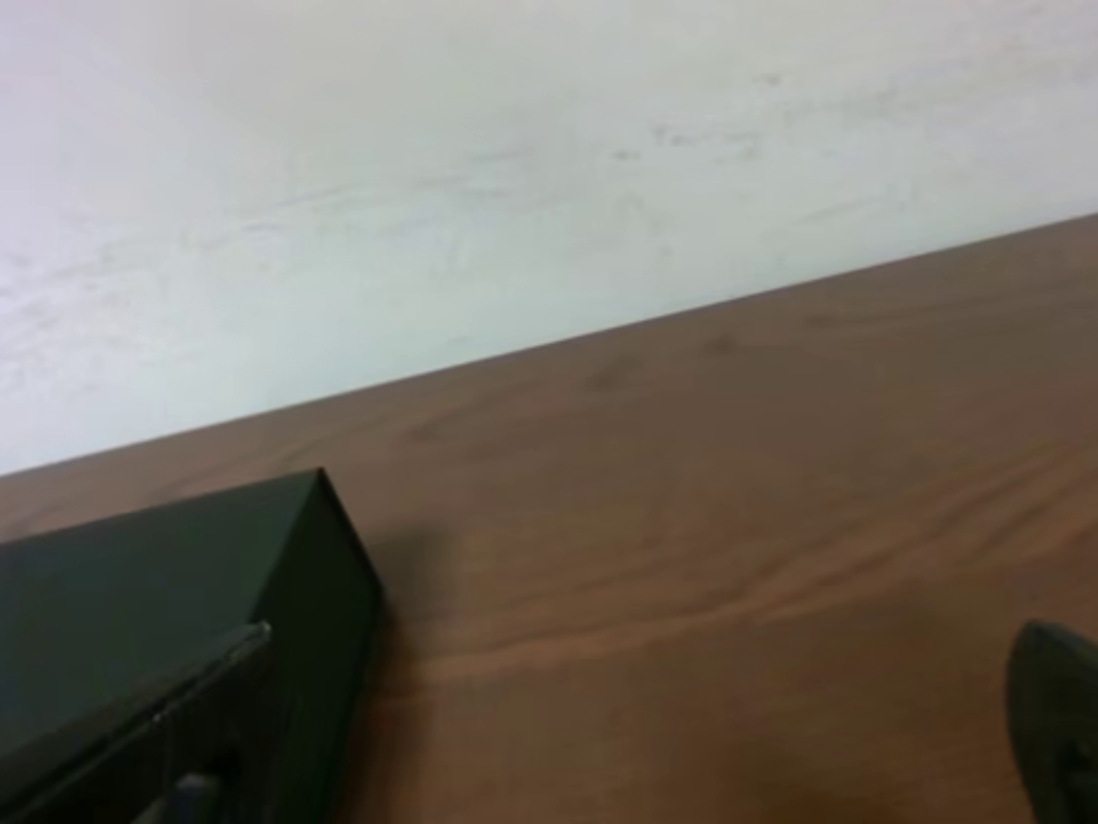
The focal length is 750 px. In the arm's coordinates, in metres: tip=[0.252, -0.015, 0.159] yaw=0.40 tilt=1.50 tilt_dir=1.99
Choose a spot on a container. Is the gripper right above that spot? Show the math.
Container: pixel (108, 607)
Where the gripper would land: below the picture
Offset right in the picture ≈ -0.231 m
Offset up in the picture ≈ 0.144 m
Picture right, in the arm's axes = (cos(yaw), sin(yaw)) = (cos(0.40), sin(0.40)) = (0.921, 0.389)
Picture up, in the arm's axes = (-sin(yaw), cos(yaw)) = (-0.389, 0.921)
Move = offset right × picture right + offset up × picture up = -0.231 × (0.921, 0.389) + 0.144 × (-0.389, 0.921) = (-0.269, 0.043) m
Target = tip + move = (0.252, -0.015) + (-0.269, 0.043) = (-0.017, 0.028) m
Length of the move = √((-0.269)² + 0.043²) = 0.272 m
Lined up (within 0.02 m)? 0.272 ≥ 0.02, so no
